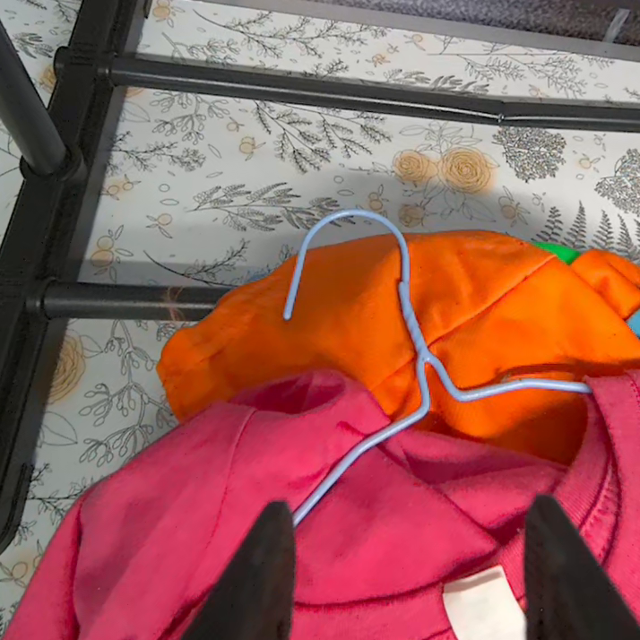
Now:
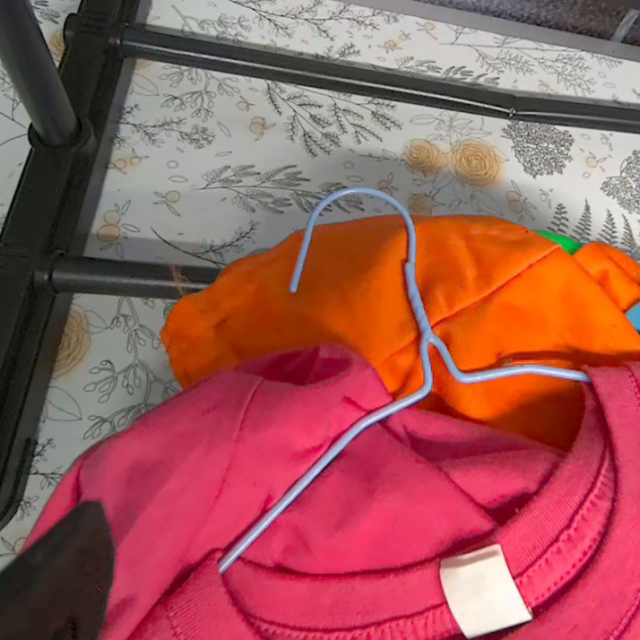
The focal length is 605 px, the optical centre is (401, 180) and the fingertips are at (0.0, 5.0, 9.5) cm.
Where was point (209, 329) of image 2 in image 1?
[204, 361]
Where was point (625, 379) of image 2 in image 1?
[626, 388]
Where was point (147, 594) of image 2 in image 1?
[147, 633]
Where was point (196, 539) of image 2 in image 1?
[195, 575]
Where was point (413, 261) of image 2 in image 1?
[407, 280]
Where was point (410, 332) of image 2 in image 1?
[406, 352]
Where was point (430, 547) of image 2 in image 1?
[433, 571]
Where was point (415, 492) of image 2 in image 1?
[415, 516]
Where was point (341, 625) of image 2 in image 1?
out of view
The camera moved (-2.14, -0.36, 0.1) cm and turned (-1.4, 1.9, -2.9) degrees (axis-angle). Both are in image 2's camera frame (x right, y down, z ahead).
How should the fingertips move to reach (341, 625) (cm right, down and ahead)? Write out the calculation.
Match in image 1: out of view, so can't triangulate
Depth ~ 21.9 cm
Right of the camera ~ -2.2 cm
Down from the camera ~ 15.1 cm
Offset = (right, down, depth) - fingertips = (-2.2, 15.1, 21.9) - (0.0, 5.0, 9.5) = (-2.2, 10.1, 12.4) cm
Would closing now pinch that exact spot? no
